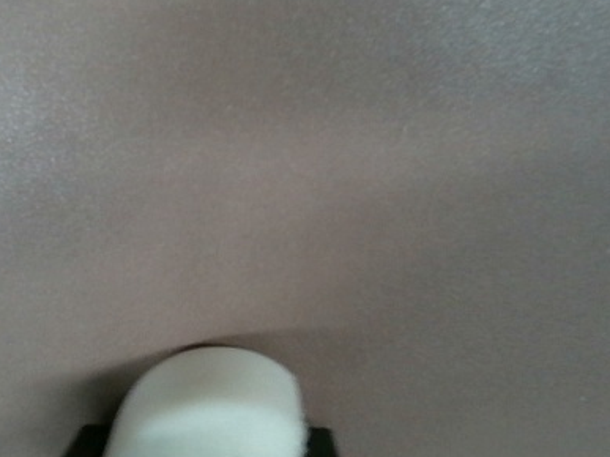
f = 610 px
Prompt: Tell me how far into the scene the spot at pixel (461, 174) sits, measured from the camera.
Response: 14.4 centimetres.

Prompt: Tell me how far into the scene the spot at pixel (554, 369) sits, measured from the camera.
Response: 15.7 centimetres.

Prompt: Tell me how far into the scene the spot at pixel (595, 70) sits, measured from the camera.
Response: 14.4 centimetres.

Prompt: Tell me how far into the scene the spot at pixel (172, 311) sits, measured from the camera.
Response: 13.9 centimetres.

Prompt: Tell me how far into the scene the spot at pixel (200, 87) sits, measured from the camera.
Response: 13.1 centimetres.

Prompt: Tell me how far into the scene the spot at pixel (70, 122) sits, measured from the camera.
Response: 12.8 centimetres.

